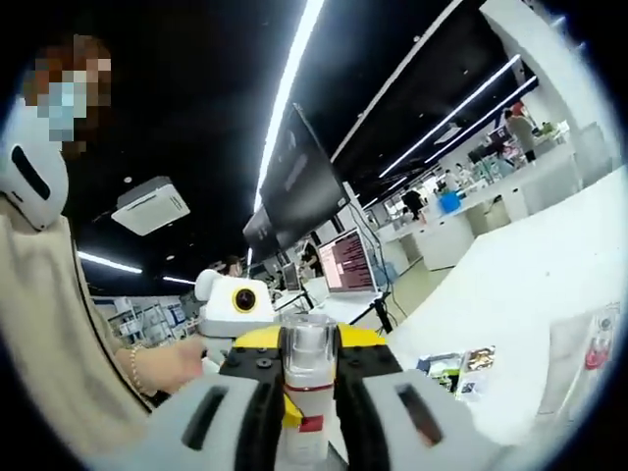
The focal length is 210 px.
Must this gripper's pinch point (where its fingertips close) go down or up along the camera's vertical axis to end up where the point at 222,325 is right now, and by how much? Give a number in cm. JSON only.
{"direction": "down", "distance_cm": 3.0}

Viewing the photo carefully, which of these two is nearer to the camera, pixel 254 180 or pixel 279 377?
pixel 279 377

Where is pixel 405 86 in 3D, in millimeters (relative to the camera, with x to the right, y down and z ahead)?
(1451, -2306, 2345)

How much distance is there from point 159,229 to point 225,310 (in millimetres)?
4042

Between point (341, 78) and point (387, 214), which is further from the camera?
point (387, 214)

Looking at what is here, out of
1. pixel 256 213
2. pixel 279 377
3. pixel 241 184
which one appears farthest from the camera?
pixel 241 184

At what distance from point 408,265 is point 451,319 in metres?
3.53

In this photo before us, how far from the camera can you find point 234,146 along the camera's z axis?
2360 mm

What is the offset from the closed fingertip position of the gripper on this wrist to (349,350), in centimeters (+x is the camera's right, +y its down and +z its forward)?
(0.5, -0.4, -4.7)

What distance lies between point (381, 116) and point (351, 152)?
110.9cm

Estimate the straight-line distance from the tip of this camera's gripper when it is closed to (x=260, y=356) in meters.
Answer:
0.06

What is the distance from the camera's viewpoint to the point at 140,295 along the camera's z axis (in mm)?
4348

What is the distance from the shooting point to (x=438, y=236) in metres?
2.50

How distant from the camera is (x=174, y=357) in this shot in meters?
0.18

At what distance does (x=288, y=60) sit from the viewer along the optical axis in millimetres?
1235

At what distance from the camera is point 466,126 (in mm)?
3811

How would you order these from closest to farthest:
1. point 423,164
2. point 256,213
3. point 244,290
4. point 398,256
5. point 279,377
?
1. point 279,377
2. point 244,290
3. point 256,213
4. point 398,256
5. point 423,164

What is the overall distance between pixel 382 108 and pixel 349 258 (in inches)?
124.55

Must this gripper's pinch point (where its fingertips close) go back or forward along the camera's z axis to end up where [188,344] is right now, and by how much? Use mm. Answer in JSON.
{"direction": "forward", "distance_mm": 47}

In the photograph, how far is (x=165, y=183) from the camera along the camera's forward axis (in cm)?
197.4

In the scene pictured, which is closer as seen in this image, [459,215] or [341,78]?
[341,78]

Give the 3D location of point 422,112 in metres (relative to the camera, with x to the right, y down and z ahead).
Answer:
(2.204, -2.460, 3.160)

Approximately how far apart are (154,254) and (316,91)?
4641mm

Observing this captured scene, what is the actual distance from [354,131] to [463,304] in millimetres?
3383

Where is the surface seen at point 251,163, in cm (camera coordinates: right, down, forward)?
(-89.8, -106.3, 283.8)

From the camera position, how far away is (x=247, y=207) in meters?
4.03

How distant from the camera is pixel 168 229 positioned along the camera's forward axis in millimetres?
3259
